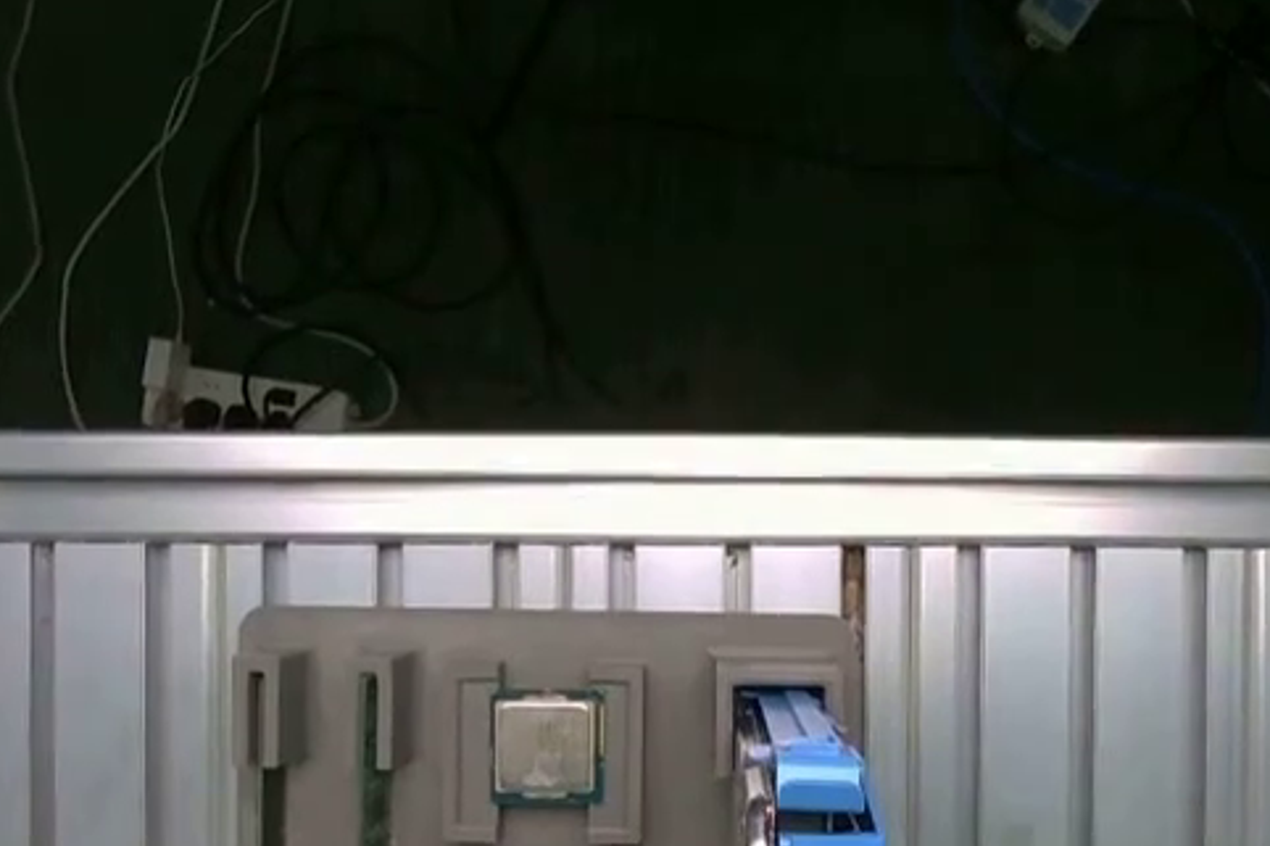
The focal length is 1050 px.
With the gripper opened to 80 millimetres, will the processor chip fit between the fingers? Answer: Yes.
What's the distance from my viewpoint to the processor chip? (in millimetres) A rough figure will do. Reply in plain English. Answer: Its depth is about 337 millimetres.
